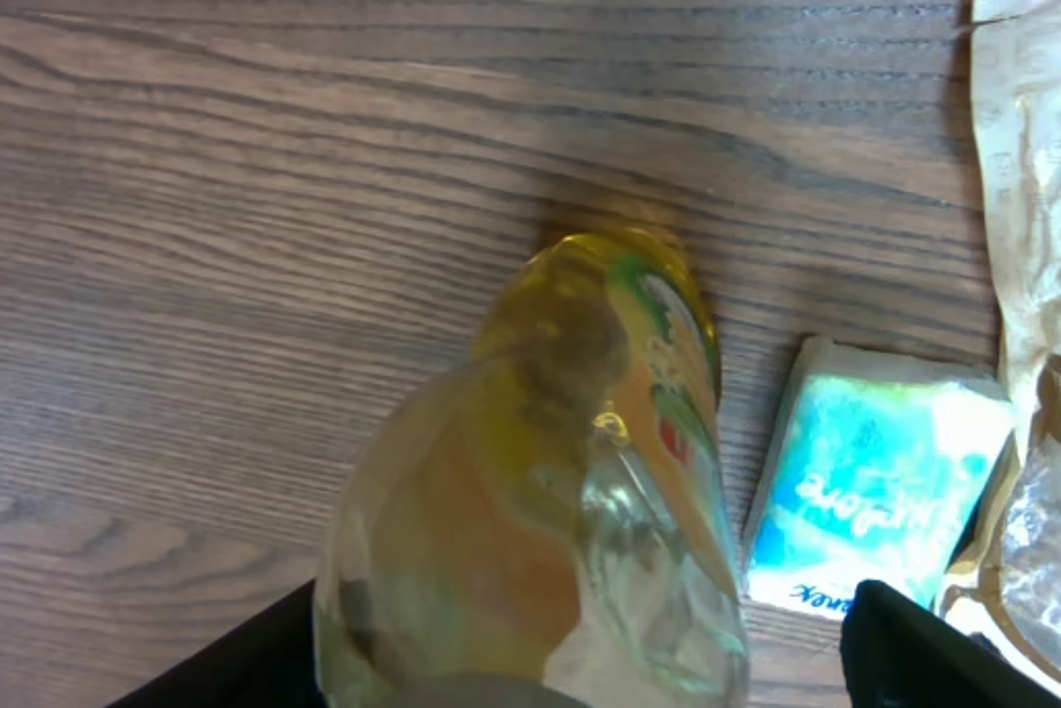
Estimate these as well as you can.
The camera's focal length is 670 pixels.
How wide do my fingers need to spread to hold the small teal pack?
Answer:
I'd put it at 5.1 cm.
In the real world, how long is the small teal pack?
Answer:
It's 7.2 cm long.
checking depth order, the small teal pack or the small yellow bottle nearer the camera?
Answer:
Should be the small yellow bottle.
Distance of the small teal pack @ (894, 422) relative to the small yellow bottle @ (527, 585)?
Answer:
Straight line: 11.9 cm.
